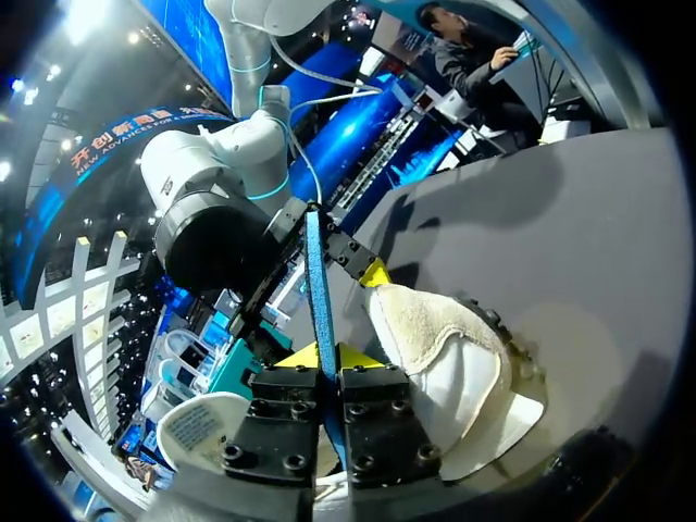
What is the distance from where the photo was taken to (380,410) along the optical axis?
6.7 centimetres

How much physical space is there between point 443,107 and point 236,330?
5.683 ft

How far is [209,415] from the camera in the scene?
0.330 ft

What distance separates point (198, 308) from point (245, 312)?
691.9 cm

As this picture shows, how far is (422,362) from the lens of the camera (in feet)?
0.263

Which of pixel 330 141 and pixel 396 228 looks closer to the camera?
pixel 396 228

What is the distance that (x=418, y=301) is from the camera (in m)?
0.095

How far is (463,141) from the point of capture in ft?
6.627

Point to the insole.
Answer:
[318, 272]

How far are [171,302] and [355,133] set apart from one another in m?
6.755

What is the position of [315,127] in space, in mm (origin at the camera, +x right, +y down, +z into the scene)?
(-278, -1518, 2324)

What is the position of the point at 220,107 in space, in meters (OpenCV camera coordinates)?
(-2.700, -3.447, 3.814)

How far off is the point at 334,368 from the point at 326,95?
259.0cm

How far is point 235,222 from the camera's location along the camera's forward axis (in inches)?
5.46

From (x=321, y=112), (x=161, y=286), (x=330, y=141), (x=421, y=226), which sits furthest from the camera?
(x=161, y=286)

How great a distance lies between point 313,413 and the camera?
6.7 centimetres

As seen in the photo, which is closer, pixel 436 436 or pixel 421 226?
pixel 436 436

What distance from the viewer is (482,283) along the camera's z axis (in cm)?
18.8
